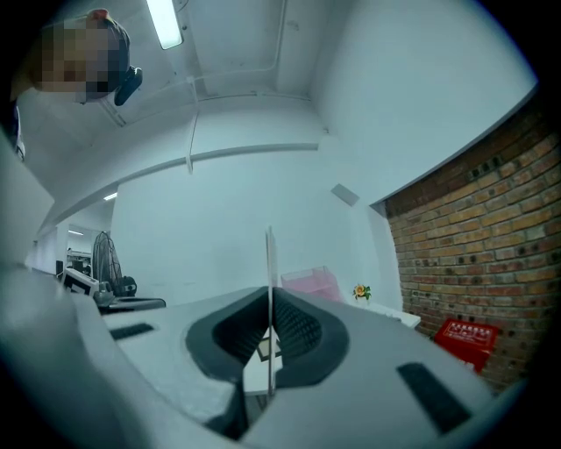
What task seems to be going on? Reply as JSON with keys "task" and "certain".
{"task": "holding up a thin, flat object between the gripper's fingers", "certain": false}
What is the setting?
It is an indoor room with white walls, a brick section and ceiling lights.
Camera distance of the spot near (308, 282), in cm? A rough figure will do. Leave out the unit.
84
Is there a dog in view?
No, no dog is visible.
